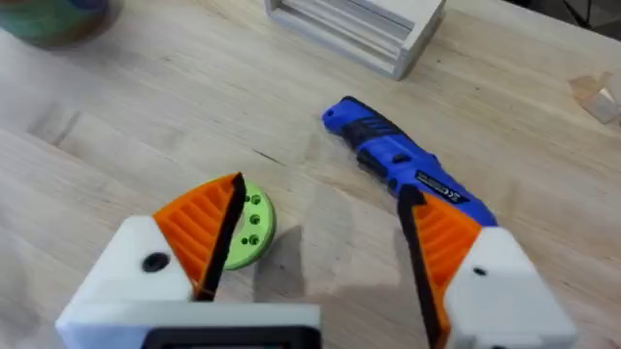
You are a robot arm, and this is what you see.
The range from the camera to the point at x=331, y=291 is 33.0 centimetres.
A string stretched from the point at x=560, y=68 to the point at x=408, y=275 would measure 30.1 centimetres.
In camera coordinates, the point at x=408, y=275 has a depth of 33.4 centimetres.
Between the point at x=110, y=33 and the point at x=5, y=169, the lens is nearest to the point at x=5, y=169.
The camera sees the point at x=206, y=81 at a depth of 40.7 centimetres.
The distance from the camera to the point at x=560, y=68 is 40.8 centimetres.
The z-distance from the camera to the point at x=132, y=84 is 40.7 centimetres.
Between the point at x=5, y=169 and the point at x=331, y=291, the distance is 36.3 centimetres.
